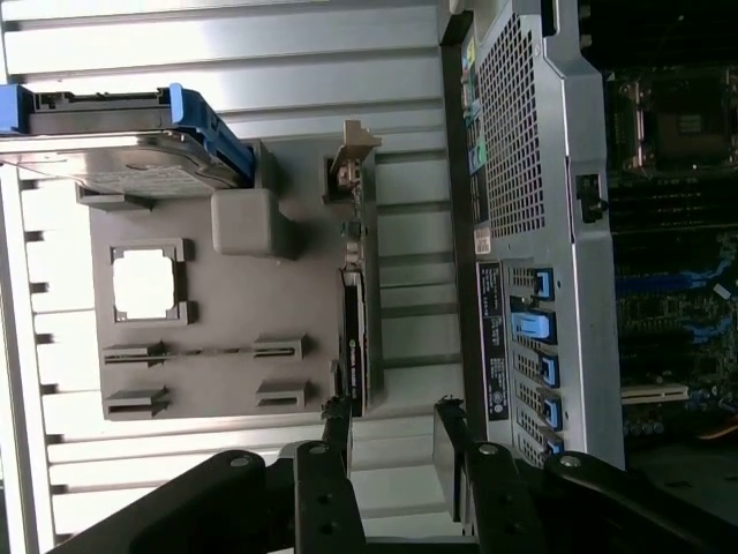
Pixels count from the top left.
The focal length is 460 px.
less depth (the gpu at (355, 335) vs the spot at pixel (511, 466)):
spot at pixel (511, 466)
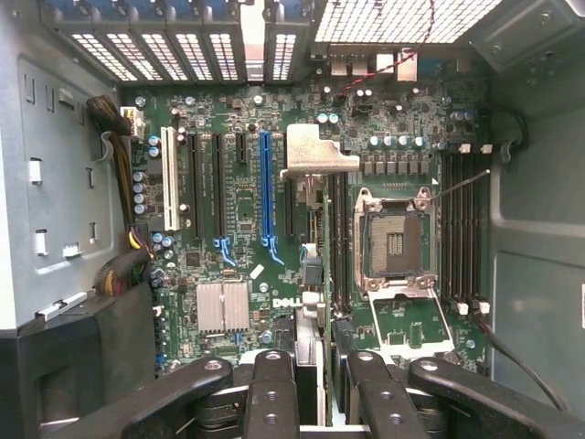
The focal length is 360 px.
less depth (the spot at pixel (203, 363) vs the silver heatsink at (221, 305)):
spot at pixel (203, 363)
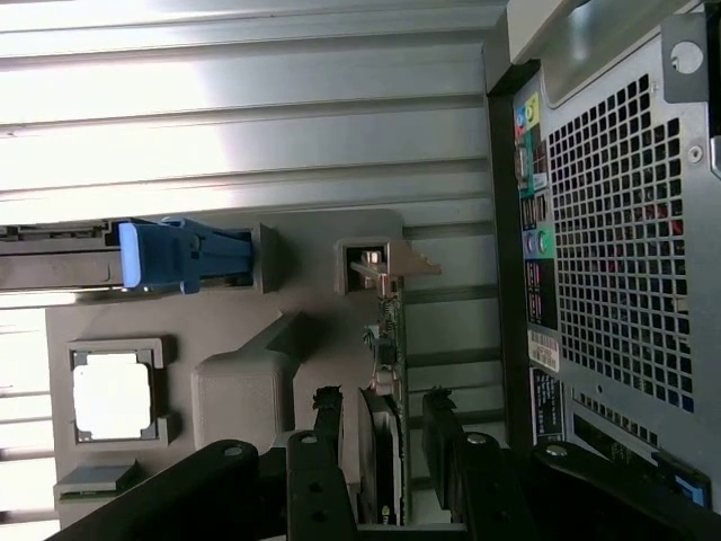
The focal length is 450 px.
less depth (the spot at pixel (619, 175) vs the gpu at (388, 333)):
spot at pixel (619, 175)
